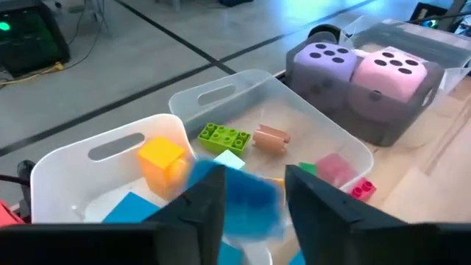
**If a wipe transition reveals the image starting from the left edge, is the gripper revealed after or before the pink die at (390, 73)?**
before

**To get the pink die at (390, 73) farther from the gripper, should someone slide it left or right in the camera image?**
right

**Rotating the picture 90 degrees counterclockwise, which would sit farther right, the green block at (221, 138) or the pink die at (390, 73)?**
the green block

